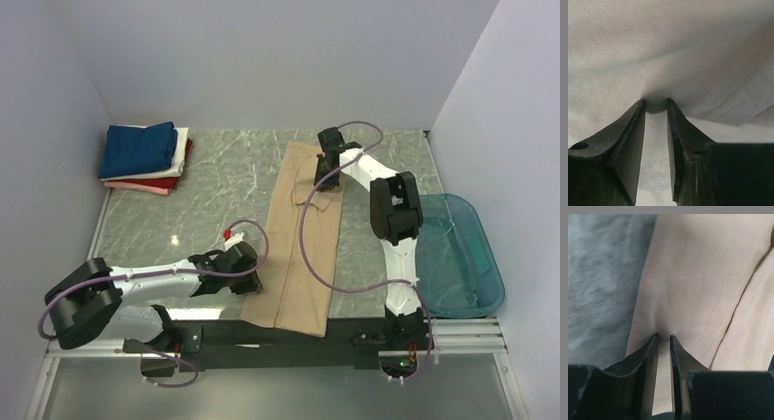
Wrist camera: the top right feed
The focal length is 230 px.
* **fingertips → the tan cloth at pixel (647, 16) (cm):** 6
